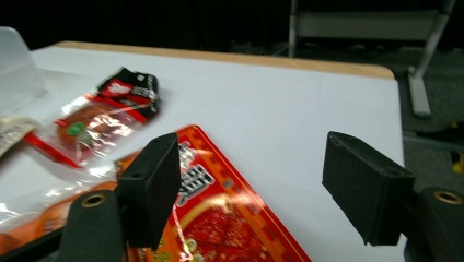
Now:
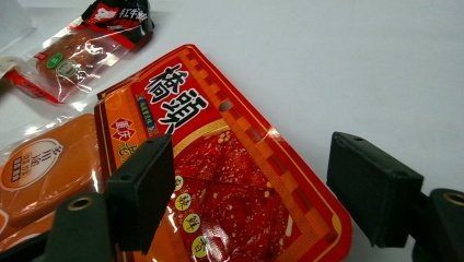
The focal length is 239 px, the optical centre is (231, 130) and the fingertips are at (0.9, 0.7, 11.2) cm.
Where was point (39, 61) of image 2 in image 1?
[60, 128]
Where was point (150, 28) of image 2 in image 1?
[158, 104]
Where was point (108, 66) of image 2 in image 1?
[123, 136]
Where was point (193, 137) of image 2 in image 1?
[203, 207]
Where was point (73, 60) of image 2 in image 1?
[93, 129]
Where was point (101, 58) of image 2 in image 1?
[115, 128]
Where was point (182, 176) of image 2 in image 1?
[195, 239]
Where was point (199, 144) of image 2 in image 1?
[209, 214]
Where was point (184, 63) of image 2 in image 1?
[191, 142]
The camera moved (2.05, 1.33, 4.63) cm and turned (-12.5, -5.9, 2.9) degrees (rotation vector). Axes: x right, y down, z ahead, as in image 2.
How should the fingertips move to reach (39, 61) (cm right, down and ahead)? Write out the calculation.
Match in image 1: (60, 128)
Lens distortion: small
Without the rotation = (60, 128) rotated by (12.5, 5.9, -2.9) degrees = (91, 85)
Disparity in x = 91 − 39 = 52 px
Pixels from centre = 91 − 231 = -140 px
Depth = (focal length × move right − pixels from centre × move ahead) ÷ disparity = (239 × 2.05 − (-140) × 4.63) ÷ 52 = (489.95 − (-648.2)) ÷ 52 = 1138.15 ÷ 52 = 21.9 cm
Right of the camera ≈ -17.8 cm
Down from the camera ≈ -6.4 cm
Offset = (right, down, depth) − fingertips = (-17.8, -6.4, 21.9) − (0.9, 0.7, 11.2) = (-18.7, -7.1, 10.7) cm
Is that point where the fingertips would close? no
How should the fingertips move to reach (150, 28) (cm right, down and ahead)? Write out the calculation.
Match in image 1: (158, 104)
Lens distortion: small
Without the rotation = (158, 104) rotated by (12.5, 5.9, -2.9) degrees = (179, 54)
Disparity in x = 179 − 150 = 29 px
Pixels from centre = 179 − 231 = -52 px
Depth = (focal length × move right − pixels from centre × move ahead) ÷ disparity = (239 × 2.05 − (-52) × 4.63) ÷ 29 = (489.95 − (-240.76)) ÷ 29 = 730.71 ÷ 29 = 25.2 cm
Right of the camera ≈ -8.6 cm
Down from the camera ≈ -10.9 cm
Offset = (right, down, depth) − fingertips = (-8.6, -10.9, 25.2) − (0.9, 0.7, 11.2) = (-9.5, -11.6, 14.0) cm
Is that point where the fingertips would close? no
